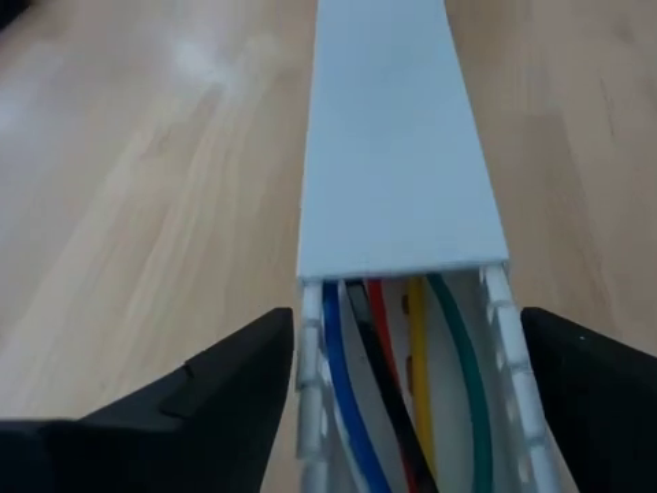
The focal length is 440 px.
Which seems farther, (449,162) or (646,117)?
(646,117)

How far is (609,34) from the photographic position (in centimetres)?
20.8

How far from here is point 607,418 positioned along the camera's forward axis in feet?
0.232

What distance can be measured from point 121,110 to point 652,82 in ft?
0.877

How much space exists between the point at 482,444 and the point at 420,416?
0.018 metres

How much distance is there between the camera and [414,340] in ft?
0.448

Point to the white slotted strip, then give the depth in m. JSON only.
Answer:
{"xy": [400, 137], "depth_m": 0.126}

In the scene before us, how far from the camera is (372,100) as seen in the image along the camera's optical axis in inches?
5.40

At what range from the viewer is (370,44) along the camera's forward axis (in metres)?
0.153

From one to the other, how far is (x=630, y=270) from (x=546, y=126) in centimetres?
7.5

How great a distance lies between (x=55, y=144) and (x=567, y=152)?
25.4 centimetres

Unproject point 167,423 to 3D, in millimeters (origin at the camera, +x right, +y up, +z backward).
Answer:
(-20, -22, -57)

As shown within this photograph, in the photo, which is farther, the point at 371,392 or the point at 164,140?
the point at 164,140

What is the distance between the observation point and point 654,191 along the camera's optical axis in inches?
5.91

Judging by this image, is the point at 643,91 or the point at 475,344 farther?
the point at 643,91

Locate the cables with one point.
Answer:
(390, 390)

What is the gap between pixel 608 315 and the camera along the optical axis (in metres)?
0.128

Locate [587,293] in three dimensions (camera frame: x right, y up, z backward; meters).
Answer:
(0.083, -0.015, -0.134)

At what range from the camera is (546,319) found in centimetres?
9.3
